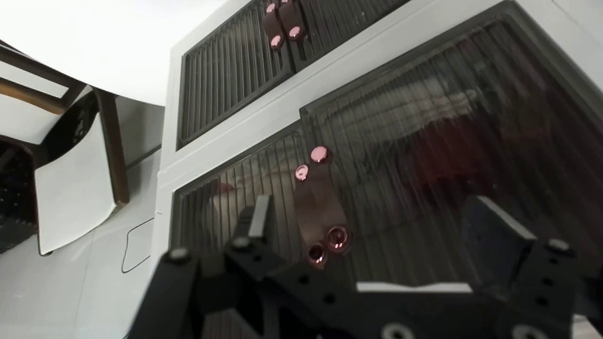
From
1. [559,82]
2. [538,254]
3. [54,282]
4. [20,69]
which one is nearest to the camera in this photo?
[538,254]

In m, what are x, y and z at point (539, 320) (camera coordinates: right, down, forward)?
(0.052, 0.033, 0.076)

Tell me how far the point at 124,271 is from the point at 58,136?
78.7 centimetres

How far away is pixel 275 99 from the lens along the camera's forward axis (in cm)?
40.1

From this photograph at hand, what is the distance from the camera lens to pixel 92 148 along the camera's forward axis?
3.940ft

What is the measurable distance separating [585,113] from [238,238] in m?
0.233

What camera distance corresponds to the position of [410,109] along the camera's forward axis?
32.1 cm

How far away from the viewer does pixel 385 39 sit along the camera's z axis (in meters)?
0.344

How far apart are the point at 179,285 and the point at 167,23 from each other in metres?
0.644

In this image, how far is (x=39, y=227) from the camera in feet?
4.253

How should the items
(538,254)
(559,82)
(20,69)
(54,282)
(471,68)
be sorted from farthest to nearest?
1. (54,282)
2. (20,69)
3. (471,68)
4. (559,82)
5. (538,254)

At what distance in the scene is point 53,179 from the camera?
131.5 centimetres

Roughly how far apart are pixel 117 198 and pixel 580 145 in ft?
3.719

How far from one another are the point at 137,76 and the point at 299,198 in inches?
22.32

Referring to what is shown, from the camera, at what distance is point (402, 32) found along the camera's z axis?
13.20 inches

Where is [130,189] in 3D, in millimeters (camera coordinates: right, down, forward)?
(-575, 63, 1158)

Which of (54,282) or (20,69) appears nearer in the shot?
(20,69)

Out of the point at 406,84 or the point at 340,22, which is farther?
the point at 340,22

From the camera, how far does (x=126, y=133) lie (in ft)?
4.417

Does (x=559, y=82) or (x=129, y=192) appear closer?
(x=559, y=82)

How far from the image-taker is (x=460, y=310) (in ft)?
0.293

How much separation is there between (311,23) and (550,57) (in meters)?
0.266

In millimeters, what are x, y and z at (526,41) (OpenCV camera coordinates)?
(169, -97, 261)
